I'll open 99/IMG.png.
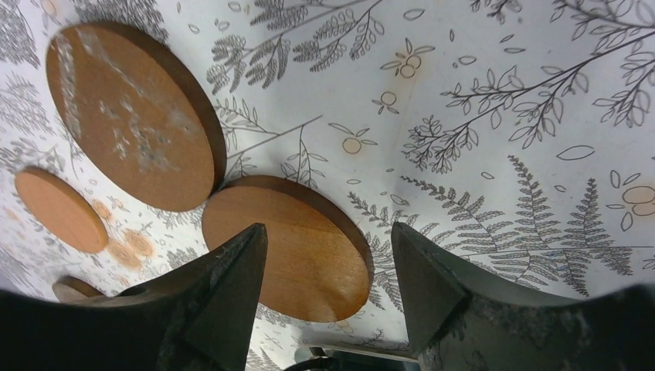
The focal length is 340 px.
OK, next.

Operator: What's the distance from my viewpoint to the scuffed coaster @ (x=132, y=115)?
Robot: 173 mm
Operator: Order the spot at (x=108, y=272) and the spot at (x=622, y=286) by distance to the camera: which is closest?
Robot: The spot at (x=622, y=286)
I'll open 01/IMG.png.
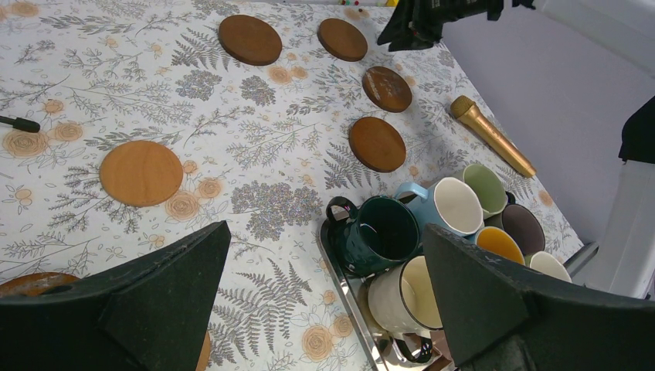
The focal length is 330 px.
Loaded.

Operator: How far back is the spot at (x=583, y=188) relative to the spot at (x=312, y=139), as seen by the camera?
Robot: 178 mm
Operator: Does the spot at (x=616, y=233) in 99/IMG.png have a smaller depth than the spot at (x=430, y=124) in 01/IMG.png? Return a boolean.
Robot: True
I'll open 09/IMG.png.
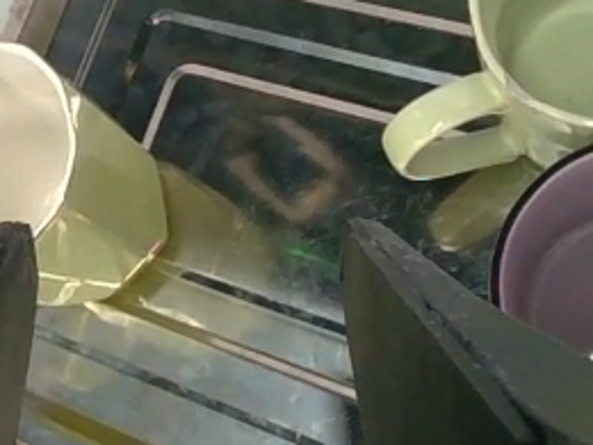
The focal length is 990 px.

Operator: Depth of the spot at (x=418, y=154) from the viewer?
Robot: 328 mm
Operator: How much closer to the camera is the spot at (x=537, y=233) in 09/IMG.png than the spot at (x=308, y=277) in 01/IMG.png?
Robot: 132 mm
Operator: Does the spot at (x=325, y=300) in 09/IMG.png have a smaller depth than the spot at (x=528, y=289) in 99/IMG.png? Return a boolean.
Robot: False
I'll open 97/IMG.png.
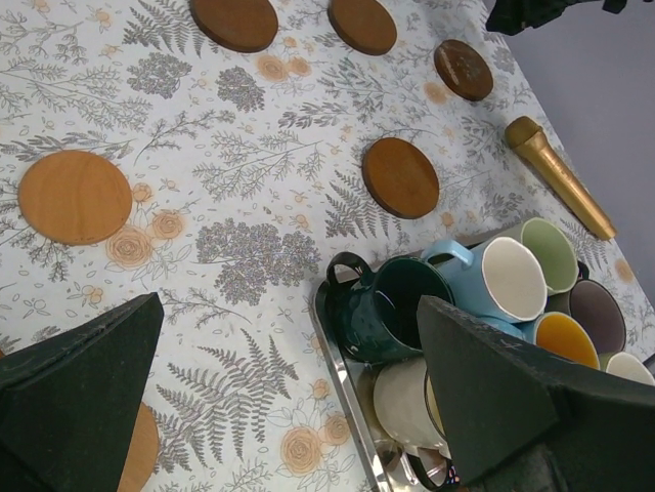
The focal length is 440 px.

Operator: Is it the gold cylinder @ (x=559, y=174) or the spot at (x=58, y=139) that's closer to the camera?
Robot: The spot at (x=58, y=139)
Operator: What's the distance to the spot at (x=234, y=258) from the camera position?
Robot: 424 mm
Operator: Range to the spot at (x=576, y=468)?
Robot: 69 mm
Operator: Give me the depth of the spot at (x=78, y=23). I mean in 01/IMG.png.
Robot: 467 mm
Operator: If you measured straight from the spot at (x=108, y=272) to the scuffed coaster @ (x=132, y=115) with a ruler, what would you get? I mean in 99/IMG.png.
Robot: 244 mm
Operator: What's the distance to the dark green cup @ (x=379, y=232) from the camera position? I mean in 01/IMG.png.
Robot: 484 mm
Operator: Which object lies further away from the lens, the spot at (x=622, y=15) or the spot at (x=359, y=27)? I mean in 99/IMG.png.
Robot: The spot at (x=359, y=27)
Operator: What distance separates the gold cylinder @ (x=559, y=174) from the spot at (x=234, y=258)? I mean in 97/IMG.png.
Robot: 530 mm
